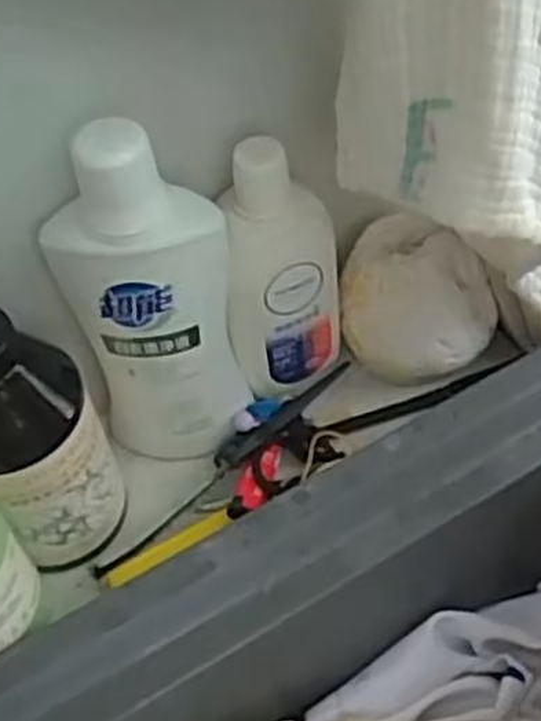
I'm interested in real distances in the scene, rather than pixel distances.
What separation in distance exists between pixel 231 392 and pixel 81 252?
149 mm

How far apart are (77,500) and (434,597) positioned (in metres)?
0.232

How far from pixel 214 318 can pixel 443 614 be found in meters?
0.243

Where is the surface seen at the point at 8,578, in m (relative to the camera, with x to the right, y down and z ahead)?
(-0.134, 0.112, 0.499)

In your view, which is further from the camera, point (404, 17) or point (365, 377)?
point (365, 377)

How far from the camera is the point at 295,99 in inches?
20.52

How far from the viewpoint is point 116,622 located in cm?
52.2

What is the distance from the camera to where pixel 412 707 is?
1.939 feet

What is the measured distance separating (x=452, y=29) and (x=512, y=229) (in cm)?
9.6

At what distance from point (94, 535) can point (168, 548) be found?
0.155 ft

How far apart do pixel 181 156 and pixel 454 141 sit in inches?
6.69

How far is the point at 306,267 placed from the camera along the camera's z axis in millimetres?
557

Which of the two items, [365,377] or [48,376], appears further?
[365,377]

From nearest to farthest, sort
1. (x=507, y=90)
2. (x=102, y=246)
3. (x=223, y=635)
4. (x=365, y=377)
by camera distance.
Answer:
1. (x=507, y=90)
2. (x=102, y=246)
3. (x=223, y=635)
4. (x=365, y=377)

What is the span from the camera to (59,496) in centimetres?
53.0

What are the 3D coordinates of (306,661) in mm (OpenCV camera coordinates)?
(22, 180, 572)

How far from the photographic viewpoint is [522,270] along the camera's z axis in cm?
53.2

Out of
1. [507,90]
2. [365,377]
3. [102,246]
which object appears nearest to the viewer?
[507,90]

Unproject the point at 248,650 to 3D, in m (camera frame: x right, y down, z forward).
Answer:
(-0.012, 0.160, 0.530)

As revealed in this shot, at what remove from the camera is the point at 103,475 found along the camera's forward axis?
56.0 centimetres

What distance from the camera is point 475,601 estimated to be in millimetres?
627

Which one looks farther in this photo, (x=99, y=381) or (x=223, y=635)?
(x=99, y=381)

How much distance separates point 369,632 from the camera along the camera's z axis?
59.0 cm
